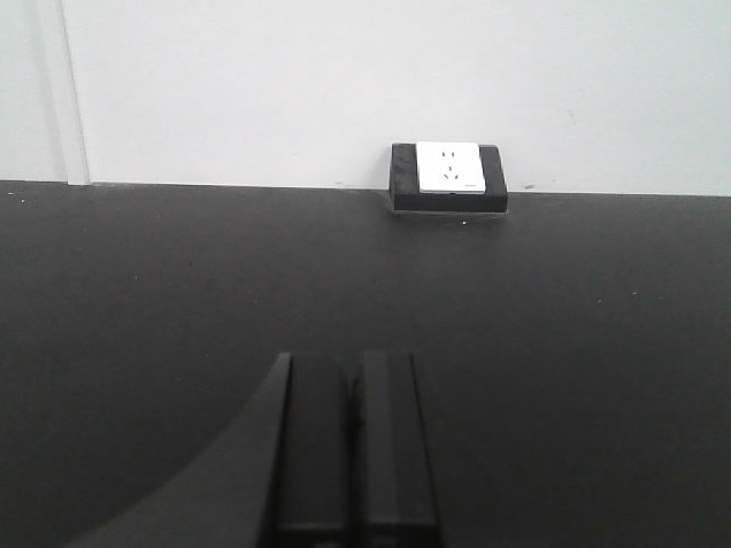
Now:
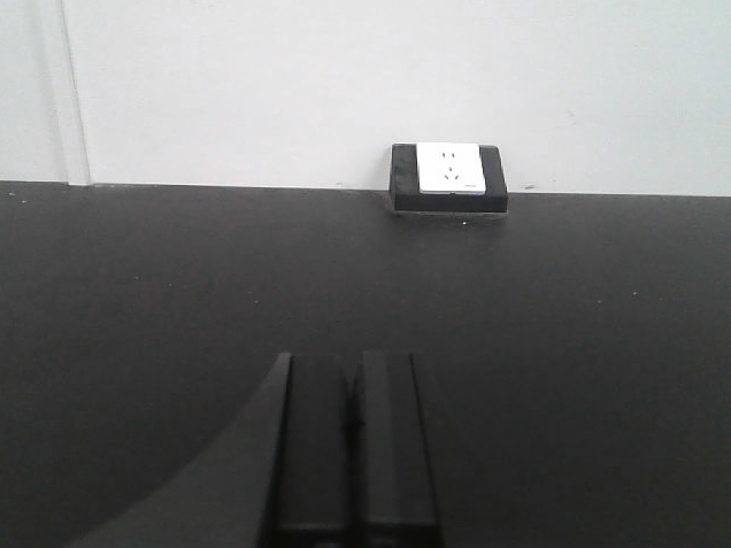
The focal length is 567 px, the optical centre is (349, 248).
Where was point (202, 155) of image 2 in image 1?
[202, 155]
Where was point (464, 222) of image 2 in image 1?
[464, 222]
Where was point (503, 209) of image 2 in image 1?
[503, 209]
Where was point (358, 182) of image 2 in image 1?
[357, 181]
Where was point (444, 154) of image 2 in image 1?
[444, 153]
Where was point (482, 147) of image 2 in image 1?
[481, 147]
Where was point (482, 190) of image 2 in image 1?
[481, 189]
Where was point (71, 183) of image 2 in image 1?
[70, 182]
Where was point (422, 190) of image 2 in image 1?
[422, 189]
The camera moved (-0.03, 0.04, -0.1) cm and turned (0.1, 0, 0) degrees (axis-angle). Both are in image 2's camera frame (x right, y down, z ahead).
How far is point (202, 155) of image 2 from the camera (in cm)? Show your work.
Match in image 1: (202, 155)
Lens distortion: small
With the camera's turn undone = (202, 155) rotated by (-0.1, 0, 0) degrees = (202, 156)
Disparity in y = 156 - 155 = 1 px, too small to triangulate
Depth by eye ≈ 80.1 cm
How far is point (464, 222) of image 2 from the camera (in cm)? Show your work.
Match in image 1: (464, 222)
Lens distortion: small
With the camera's turn undone = (464, 222) rotated by (-0.1, 0, 0) degrees = (464, 223)
Disparity in y = 223 - 222 = 1 px, too small to triangulate
Depth by eye ≈ 72.0 cm
